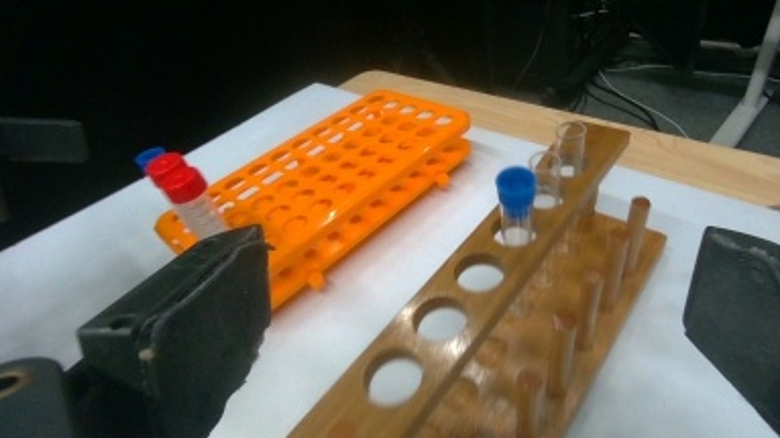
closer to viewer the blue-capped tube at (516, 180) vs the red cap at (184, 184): The blue-capped tube.
